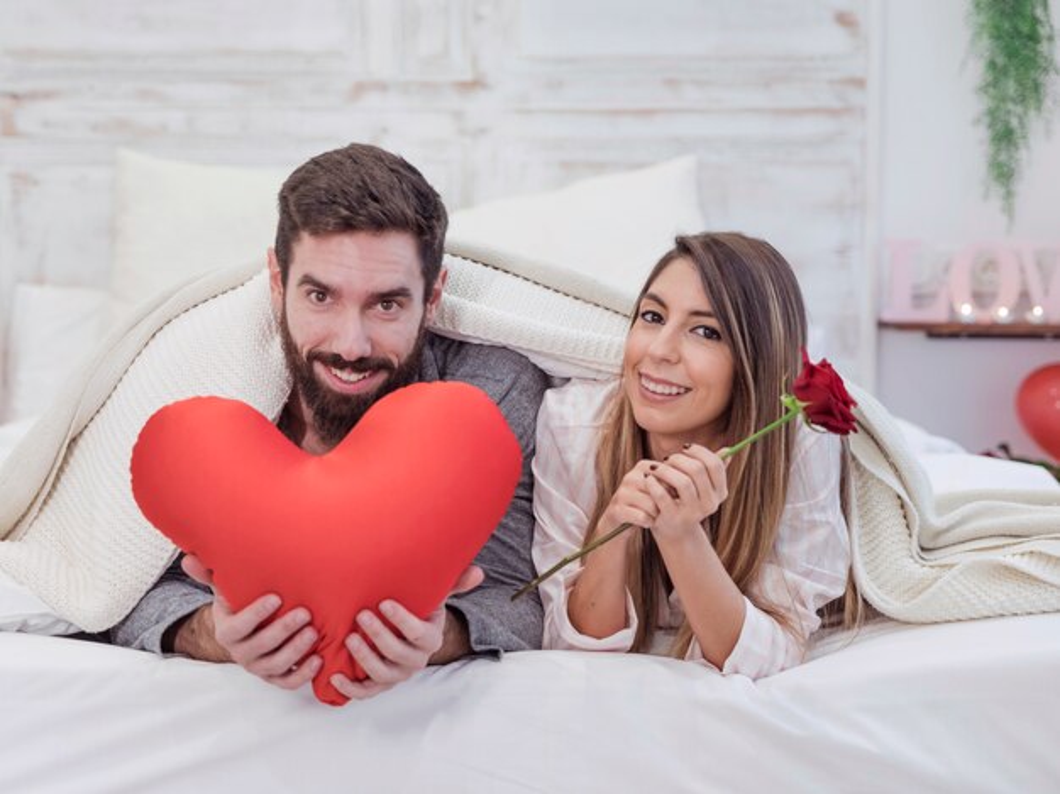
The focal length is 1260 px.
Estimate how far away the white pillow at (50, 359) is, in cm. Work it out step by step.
Opposite edges: (32, 284), (32, 416)
Physical span ≈ 26.5 cm
Span in the image = 416 − 284 = 132 px
Distance = focal length × physical span ÷ span in the image = 1260 × 26.5 ÷ 132 = 253.0 cm
